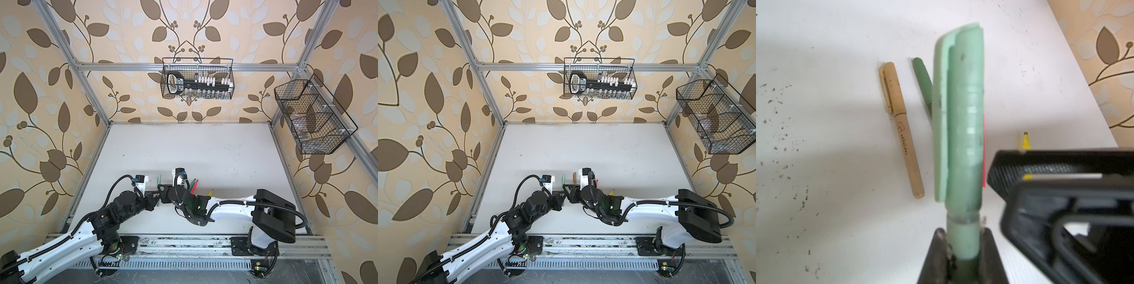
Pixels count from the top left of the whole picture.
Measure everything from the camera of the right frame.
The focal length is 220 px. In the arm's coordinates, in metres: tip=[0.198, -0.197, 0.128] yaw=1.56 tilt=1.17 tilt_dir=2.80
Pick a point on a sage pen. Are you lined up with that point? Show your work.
Sage pen: pixel (962, 224)
Going straight down, the gripper lands at: (874, 253)
Error right in the picture ≈ -0.010 m (measured parallel to the ground, though from here the point appears right of the landing spot)
Error up in the picture ≈ 0.004 m
Picture right, in the arm's axes = (cos(yaw), sin(yaw)) = (cos(1.56), sin(1.56)) = (0.011, 1.000)
Picture up, in the arm's axes = (-sin(yaw), cos(yaw)) = (-1.000, 0.011)
Move = error right · picture right + error up · picture up = -0.010 · (0.011, 1.000) + 0.004 · (-1.000, 0.011) = (-0.004, -0.010) m
New position = tip + move = (0.198, -0.197) + (-0.004, -0.010) = (0.194, -0.207) m
Length of the move = √((-0.004)² + (-0.010)²) = 0.011 m
Lined up (within 0.02 m)? 0.011 < 0.02, so yes
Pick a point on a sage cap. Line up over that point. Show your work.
Sage cap: pixel (961, 111)
Going straight down, the gripper lands at: (874, 253)
Error right in the picture ≈ -0.026 m (measured parallel to the ground, though from here the point appears right of the landing spot)
Error up in the picture ≈ 0.035 m
Picture right, in the arm's axes = (cos(yaw), sin(yaw)) = (cos(1.56), sin(1.56)) = (0.011, 1.000)
Picture up, in the arm's axes = (-sin(yaw), cos(yaw)) = (-1.000, 0.011)
Move = error right · picture right + error up · picture up = -0.026 · (0.011, 1.000) + 0.035 · (-1.000, 0.011) = (-0.035, -0.026) m
New position = tip + move = (0.198, -0.197) + (-0.035, -0.026) = (0.163, -0.223) m
Length of the move = √((-0.035)² + (-0.026)²) = 0.044 m
Already lined up (within 0.02 m)? 0.044 ≥ 0.02, so no
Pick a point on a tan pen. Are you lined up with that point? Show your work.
Tan pen: pixel (902, 131)
Going straight down, the gripper lands at: (874, 253)
Error right in the picture ≈ 0.002 m
Error up in the picture ≈ 0.097 m
Picture right, in the arm's axes = (cos(yaw), sin(yaw)) = (cos(1.56), sin(1.56)) = (0.011, 1.000)
Picture up, in the arm's axes = (-sin(yaw), cos(yaw)) = (-1.000, 0.011)
Move = error right · picture right + error up · picture up = 0.002 · (0.011, 1.000) + 0.097 · (-1.000, 0.011) = (-0.097, 0.003) m
New position = tip + move = (0.198, -0.197) + (-0.097, 0.003) = (0.101, -0.194) m
Length of the move = √((-0.097)² + 0.003²) = 0.097 m
Lined up (within 0.02 m)? 0.097 ≥ 0.02, so no
